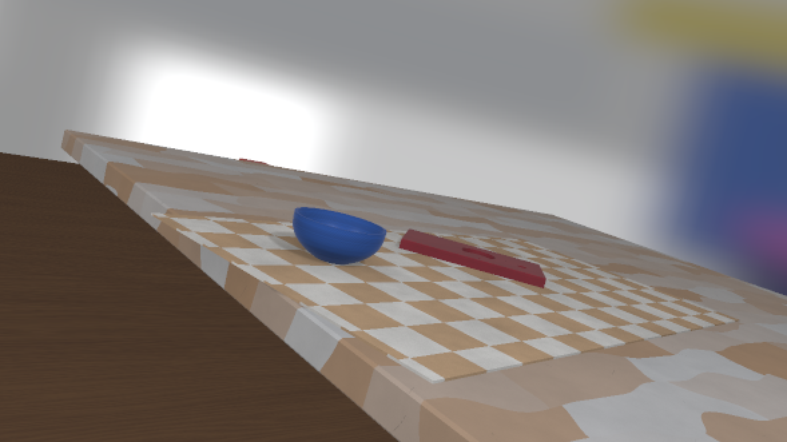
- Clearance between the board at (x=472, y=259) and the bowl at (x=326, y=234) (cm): 10.1
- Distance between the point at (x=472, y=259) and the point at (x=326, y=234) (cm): 21.5
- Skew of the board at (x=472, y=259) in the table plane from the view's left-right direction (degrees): 8
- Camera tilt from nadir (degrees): 81
